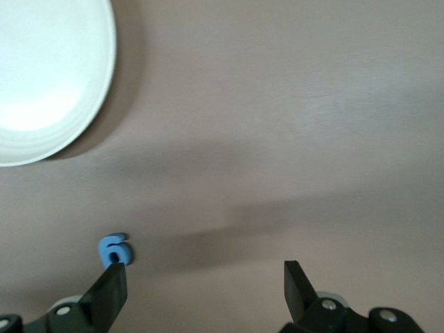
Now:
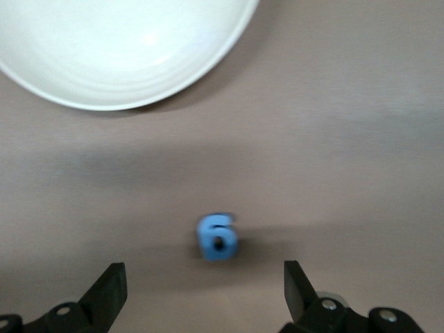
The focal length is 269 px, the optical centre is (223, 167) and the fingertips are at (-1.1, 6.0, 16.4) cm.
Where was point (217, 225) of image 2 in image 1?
[111, 243]
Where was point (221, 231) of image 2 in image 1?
[115, 248]
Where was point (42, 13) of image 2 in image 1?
out of view
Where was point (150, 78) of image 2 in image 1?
[50, 135]
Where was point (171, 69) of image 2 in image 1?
[63, 127]
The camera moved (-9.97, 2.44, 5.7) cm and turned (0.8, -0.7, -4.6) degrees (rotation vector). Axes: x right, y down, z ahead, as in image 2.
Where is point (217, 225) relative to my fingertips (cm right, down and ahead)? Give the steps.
Same point in image 1: (111, 243)
Lens distortion: small
With the camera's turn undone = (111, 243) rotated by (-0.8, 0.7, 4.6) degrees = (109, 238)
Disparity in x = 109 - 217 = -108 px
Pixels from centre = 109 - 223 = -114 px
Depth = (focal length * move right - pixels from centre * move ahead) / disparity = (269 * (-9.97) - (-114) * 5.7) / (-108) = (-2681.93 - (-649.8)) / (-108) = -2032.13 / (-108) = 18.8 cm
Right of the camera = (x - centre x) * depth / focal length = (217 - 223) * 18.8 / 269 = -0.4 cm
Down from the camera = (y - centre y) * depth / focal length = (225 - 167) * 18.8 / 269 = 4.1 cm
From the fingertips = (right, down, depth) - fingertips = (-0.4, 4.1, 18.8) - (-1.1, 6.0, 16.4) = (0.7, -1.9, 2.4) cm
Between the fingers? no
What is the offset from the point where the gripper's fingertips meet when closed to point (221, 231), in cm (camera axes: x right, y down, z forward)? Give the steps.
Same point in image 1: (115, 248)
Lens distortion: small
With the camera's turn undone = (115, 248) rotated by (-0.8, 0.7, 4.6) degrees = (112, 243)
Disparity in x = 112 - 221 = -109 px
Pixels from centre = 112 - 223 = -111 px
Depth = (focal length * move right - pixels from centre * move ahead) / disparity = (269 * (-9.97) - (-111) * 5.7) / (-109) = (-2681.93 - (-632.7)) / (-109) = -2049.23 / (-109) = 18.8 cm
Right of the camera = (x - centre x) * depth / focal length = (221 - 223) * 18.8 / 269 = -0.1 cm
Down from the camera = (y - centre y) * depth / focal length = (231 - 167) * 18.8 / 269 = 4.5 cm
From the fingertips = (right, down, depth) - fingertips = (-0.1, 4.5, 18.8) - (-1.1, 6.0, 16.4) = (1.0, -1.5, 2.4) cm
Between the fingers? no
